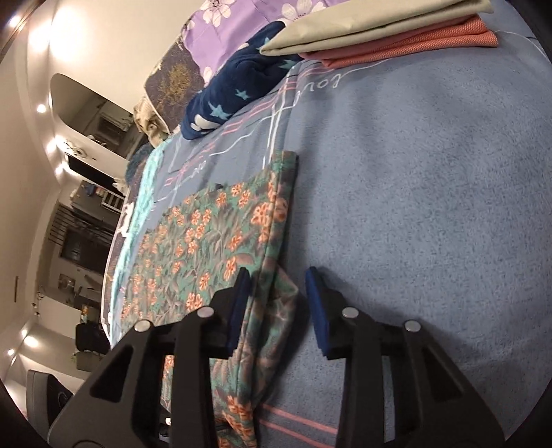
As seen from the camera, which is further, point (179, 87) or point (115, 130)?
point (115, 130)

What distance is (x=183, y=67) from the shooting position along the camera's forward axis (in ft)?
2.851

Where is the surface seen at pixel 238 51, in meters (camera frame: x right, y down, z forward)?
(-0.067, -0.298, 0.287)

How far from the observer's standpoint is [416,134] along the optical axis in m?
0.092

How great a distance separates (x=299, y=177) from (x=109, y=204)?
15.607ft

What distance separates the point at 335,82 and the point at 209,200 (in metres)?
0.188

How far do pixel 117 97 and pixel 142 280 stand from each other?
6.279 feet

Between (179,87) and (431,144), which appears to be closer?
(431,144)

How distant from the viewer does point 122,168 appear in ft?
8.337

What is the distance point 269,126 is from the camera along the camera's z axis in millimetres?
222

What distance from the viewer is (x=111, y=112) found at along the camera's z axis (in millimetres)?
2672

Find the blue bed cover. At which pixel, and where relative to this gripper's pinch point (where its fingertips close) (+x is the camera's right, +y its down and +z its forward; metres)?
(431, 179), offset (0.072, -0.055, -0.050)

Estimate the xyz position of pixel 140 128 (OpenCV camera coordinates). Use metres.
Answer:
(-1.066, -0.705, 1.302)

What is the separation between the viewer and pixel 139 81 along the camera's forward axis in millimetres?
1078

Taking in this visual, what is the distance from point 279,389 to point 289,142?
188 mm

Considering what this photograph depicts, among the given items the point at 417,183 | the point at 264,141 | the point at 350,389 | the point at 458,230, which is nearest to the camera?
the point at 350,389

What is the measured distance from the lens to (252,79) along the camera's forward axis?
0.269 meters

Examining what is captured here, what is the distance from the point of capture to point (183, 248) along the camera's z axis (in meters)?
0.245
